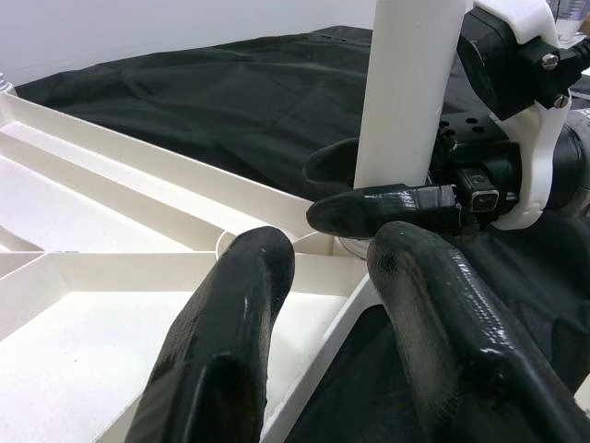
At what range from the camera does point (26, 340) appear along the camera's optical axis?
0.613ft

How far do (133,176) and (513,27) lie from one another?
0.255 metres

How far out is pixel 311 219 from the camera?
0.563 feet

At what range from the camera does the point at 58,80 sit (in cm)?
44.9

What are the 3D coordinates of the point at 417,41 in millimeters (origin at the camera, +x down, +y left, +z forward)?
(-68, -45, 140)

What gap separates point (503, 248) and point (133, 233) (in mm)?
238

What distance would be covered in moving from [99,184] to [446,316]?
0.921ft

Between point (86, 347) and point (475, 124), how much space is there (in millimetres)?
221

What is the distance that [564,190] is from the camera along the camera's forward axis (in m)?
0.185

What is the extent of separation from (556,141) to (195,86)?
1.227 ft

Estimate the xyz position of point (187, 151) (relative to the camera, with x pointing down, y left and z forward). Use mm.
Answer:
(-60, 93, 319)

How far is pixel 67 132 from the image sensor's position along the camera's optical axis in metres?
0.325

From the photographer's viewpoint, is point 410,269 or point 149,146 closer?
point 410,269

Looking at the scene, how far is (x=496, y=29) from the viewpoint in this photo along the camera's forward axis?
0.474 ft

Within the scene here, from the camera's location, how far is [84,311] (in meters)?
0.200

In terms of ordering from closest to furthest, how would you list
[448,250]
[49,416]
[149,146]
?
[448,250] → [49,416] → [149,146]

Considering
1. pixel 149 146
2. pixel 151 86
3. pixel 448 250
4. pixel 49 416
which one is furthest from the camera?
pixel 151 86

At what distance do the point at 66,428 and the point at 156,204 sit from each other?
13.6 centimetres

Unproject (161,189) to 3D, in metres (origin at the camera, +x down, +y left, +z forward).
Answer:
(-0.023, 0.098, 0.272)

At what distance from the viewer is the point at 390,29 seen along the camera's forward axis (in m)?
0.144

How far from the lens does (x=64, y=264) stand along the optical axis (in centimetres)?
20.2

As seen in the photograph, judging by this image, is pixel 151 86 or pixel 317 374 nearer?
pixel 317 374

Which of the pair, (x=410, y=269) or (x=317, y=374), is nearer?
(x=410, y=269)
